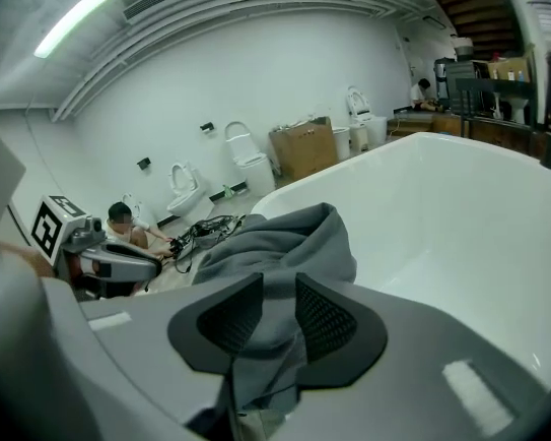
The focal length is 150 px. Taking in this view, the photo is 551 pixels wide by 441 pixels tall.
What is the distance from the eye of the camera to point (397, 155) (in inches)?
15.17

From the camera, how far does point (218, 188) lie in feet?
7.342

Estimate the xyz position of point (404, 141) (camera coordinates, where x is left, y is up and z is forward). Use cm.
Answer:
(-45.4, 26.1, 39.3)

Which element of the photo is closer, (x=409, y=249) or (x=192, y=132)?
(x=409, y=249)

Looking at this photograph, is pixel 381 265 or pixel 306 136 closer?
pixel 381 265

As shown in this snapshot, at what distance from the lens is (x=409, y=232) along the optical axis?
1.507ft

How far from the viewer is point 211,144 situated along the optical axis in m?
1.904

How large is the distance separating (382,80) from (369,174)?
3288mm

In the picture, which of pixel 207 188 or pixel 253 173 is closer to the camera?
pixel 253 173

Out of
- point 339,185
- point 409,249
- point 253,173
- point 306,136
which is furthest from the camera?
point 253,173

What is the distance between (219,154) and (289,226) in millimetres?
2194

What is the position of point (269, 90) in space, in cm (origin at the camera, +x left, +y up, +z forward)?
(9.5, 178.0, 167.7)

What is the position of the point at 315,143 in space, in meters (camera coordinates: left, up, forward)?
(-0.422, 0.806, 1.464)

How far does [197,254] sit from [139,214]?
1.318 m

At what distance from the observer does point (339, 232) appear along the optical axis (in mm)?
173

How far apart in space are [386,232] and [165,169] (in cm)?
258.1

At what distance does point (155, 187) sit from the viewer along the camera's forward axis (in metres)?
1.979

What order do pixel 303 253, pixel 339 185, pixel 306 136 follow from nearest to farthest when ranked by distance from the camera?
1. pixel 303 253
2. pixel 339 185
3. pixel 306 136

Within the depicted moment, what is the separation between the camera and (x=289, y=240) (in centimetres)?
15.7

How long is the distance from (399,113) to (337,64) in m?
1.708

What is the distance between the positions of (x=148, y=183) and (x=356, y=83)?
377.2cm

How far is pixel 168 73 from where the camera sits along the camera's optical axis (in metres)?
1.246

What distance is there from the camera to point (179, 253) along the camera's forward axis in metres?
1.258
